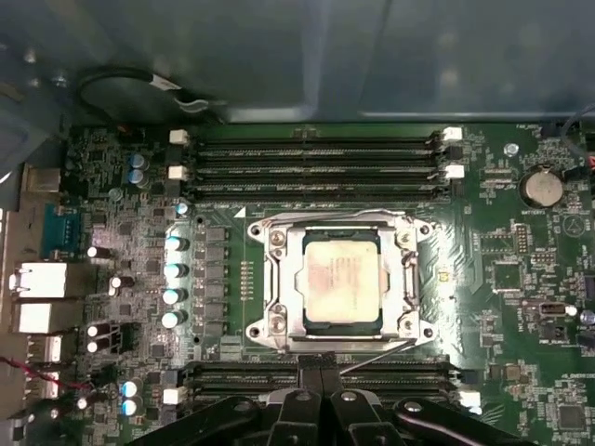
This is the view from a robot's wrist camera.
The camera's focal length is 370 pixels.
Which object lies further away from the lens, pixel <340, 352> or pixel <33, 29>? pixel <340, 352>
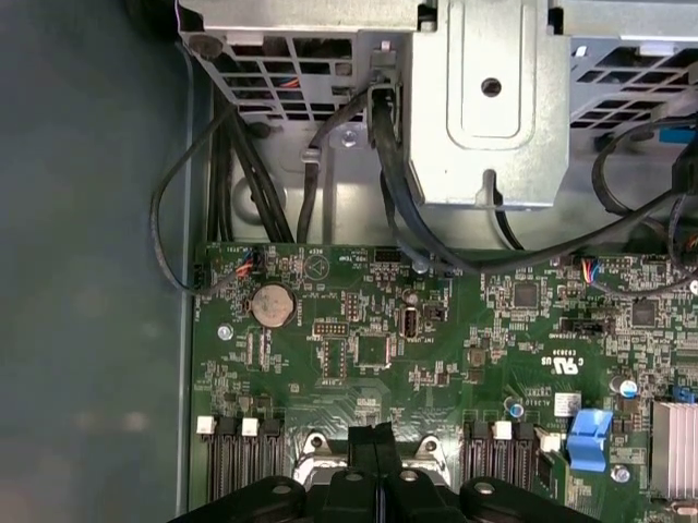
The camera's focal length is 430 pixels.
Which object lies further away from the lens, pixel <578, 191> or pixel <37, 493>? pixel <578, 191>
